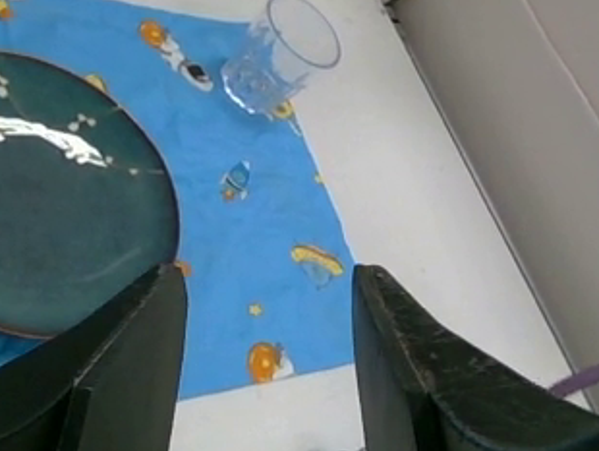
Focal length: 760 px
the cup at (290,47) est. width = 72 millimetres
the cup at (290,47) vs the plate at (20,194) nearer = the plate
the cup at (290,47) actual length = 119 millimetres
